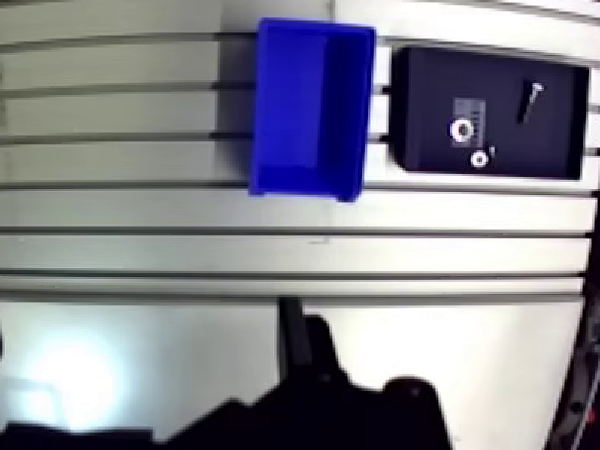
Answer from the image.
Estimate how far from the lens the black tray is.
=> 21.9 inches, roughly.
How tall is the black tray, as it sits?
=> Its top is 1.2 inches up.
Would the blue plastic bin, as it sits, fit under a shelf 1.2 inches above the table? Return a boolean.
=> False
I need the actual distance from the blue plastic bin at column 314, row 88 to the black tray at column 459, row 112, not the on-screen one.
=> Around 6.0 inches, point to point.
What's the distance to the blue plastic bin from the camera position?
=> Close to 22.0 inches.
